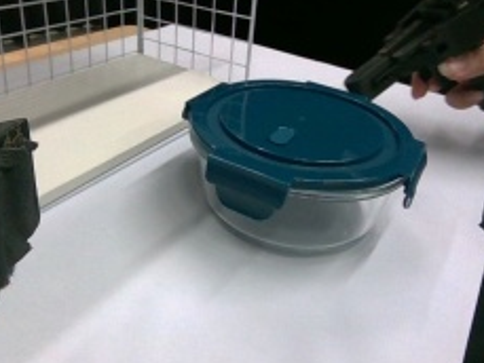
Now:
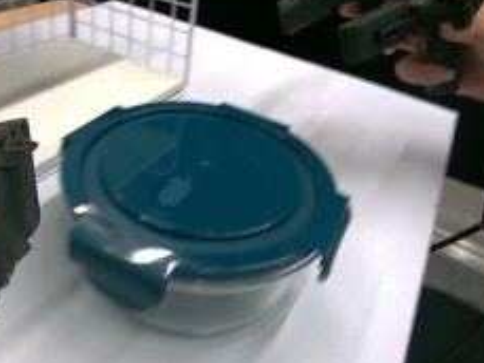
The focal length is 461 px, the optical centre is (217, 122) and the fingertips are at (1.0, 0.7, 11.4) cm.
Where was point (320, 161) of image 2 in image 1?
[398, 119]
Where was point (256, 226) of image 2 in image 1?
[350, 158]
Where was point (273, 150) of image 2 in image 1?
[357, 112]
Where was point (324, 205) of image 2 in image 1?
[404, 147]
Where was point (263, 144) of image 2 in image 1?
[348, 108]
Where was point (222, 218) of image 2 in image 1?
[322, 151]
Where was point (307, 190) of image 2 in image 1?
[389, 138]
